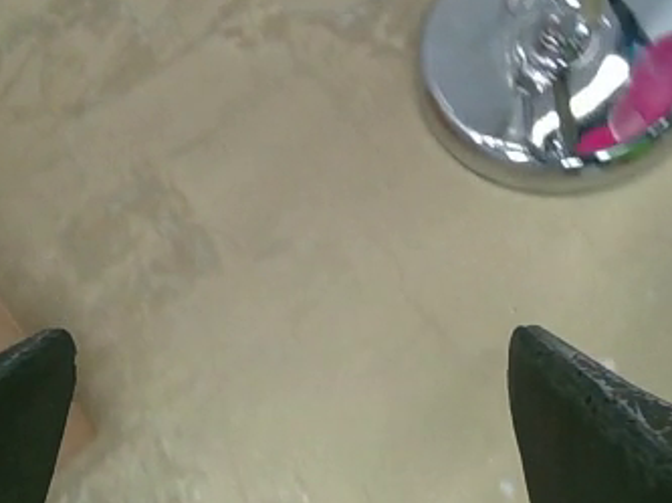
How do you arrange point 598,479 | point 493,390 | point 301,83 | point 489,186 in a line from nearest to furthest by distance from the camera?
point 598,479
point 493,390
point 489,186
point 301,83

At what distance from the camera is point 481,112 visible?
1.274ft

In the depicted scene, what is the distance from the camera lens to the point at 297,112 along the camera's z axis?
0.431 meters

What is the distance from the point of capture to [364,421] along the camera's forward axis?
372mm

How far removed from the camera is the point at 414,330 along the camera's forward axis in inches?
14.95

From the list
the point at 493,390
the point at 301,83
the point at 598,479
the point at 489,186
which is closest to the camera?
the point at 598,479

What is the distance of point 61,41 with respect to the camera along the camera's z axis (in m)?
0.485

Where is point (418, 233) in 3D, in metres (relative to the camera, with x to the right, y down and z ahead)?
(0.041, -0.009, 0.395)

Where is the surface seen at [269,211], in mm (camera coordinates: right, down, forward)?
(-35, -22, 416)

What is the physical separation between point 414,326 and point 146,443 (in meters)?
0.144

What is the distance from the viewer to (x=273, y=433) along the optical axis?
1.243 ft

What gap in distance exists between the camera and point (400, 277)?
0.389 meters

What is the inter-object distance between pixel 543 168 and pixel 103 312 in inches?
9.39

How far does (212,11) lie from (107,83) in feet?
0.252

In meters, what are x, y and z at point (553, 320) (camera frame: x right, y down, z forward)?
(0.101, 0.032, 0.367)

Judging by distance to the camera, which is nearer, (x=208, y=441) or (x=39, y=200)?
(x=208, y=441)

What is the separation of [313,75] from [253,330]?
14.6 cm

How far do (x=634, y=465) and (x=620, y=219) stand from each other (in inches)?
12.00

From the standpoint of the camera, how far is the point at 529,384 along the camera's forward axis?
0.444ft

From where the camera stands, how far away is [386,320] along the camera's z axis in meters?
0.384

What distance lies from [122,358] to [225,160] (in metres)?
0.119

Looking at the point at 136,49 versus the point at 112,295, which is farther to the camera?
the point at 136,49

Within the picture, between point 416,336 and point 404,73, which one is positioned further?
point 404,73
